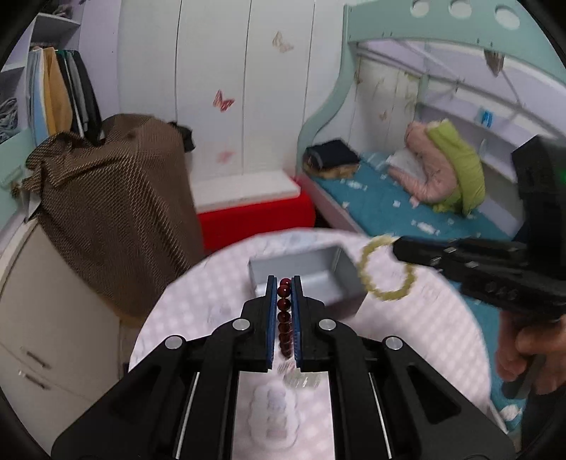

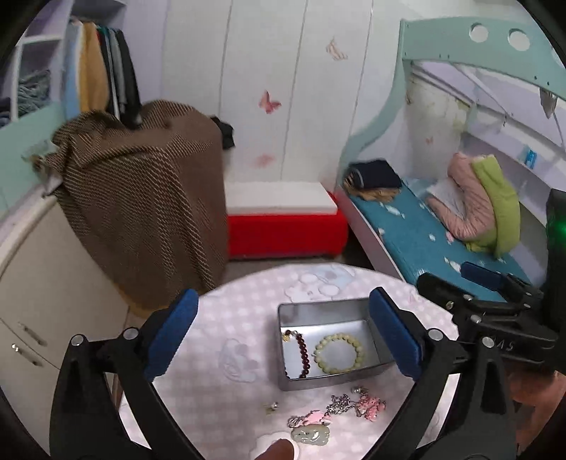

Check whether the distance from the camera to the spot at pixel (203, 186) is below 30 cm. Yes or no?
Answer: no
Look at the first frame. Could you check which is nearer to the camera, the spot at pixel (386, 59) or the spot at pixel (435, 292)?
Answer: the spot at pixel (435, 292)
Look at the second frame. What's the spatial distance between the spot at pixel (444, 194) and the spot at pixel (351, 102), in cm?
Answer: approximately 81.9 cm
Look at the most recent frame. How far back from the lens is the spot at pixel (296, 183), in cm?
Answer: approximately 135.7 cm
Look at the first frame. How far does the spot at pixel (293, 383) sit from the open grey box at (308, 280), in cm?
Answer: approximately 16.9 cm
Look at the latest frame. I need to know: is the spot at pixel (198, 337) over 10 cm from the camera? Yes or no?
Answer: yes
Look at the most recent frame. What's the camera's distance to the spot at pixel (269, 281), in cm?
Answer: approximately 34.7 cm
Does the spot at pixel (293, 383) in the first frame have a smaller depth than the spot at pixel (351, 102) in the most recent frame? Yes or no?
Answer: yes
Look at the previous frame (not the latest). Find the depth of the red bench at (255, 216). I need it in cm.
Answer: approximately 118.4 cm
